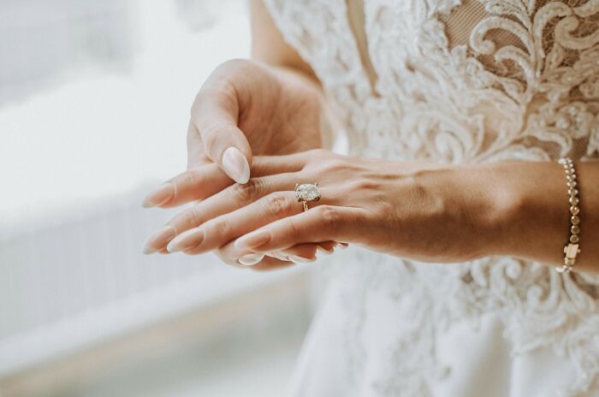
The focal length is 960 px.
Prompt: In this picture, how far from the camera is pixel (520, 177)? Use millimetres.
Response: 502

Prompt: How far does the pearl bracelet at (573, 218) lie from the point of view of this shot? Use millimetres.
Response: 498

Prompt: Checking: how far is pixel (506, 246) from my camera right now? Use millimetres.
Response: 502

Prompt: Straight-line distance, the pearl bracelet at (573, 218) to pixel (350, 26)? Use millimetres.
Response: 176

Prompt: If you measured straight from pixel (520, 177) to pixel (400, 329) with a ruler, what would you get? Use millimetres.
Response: 151

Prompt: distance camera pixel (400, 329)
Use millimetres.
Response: 608

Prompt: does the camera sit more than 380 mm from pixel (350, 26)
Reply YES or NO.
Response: YES

